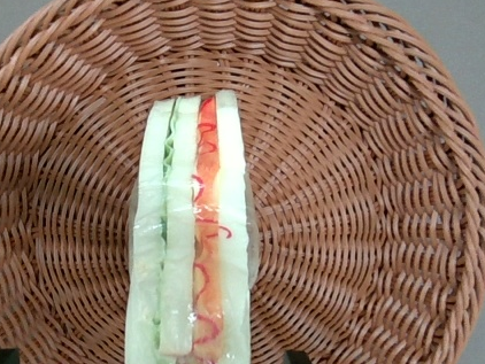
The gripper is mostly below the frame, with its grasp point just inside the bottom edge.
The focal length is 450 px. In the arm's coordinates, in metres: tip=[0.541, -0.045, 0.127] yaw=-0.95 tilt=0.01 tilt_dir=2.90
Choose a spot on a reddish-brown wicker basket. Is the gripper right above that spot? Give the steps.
Reddish-brown wicker basket: pixel (368, 196)
Where the gripper would land: (155, 357)
Gap right in the picture ≈ 0.120 m
Gap up in the picture ≈ 0.044 m
Picture right, in the arm's axes = (cos(yaw), sin(yaw)) = (cos(-0.95), sin(-0.95)) = (0.582, -0.813)
Picture up, in the arm's axes = (-sin(yaw), cos(yaw)) = (0.813, 0.582)
Move = gap right · picture right + gap up · picture up = 0.120 · (0.582, -0.813) + 0.044 · (0.813, 0.582) = (0.106, -0.072) m
New position = tip + move = (0.541, -0.045) + (0.106, -0.072) = (0.647, -0.117) m
Length of the move = √(0.106² + (-0.072)²) = 0.128 m
Lined up (within 0.02 m)? 0.128 ≥ 0.02, so no
